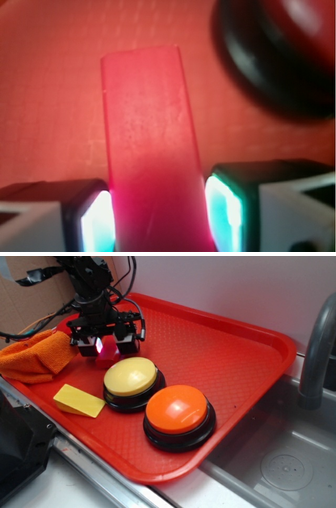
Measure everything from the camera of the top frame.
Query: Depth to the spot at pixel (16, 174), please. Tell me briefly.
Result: The camera is 8.6 centimeters from the spot at pixel (16, 174).
